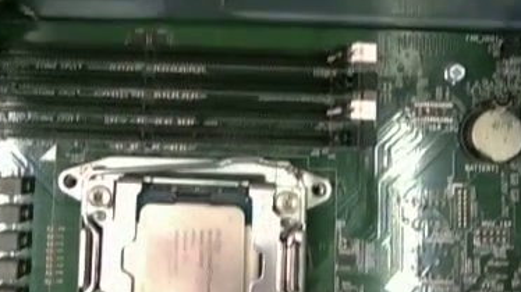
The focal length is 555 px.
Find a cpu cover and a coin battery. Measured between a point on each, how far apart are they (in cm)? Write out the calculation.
Cpu cover: at (93, 249), depth ~ 20.3 cm
Coin battery: at (493, 135), depth ~ 20.5 cm
Difference in the image plane ~ 15.4 cm
Depth difference = 20.5 - 20.3 = 0.2 cm
Distance = sqrt(difference in the image plane**2 + depth difference**2) = sqrt(15.4**2 + 0.2**2) = 15.4 cm
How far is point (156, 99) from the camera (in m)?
0.21
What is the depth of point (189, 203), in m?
0.20
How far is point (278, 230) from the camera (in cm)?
20.1
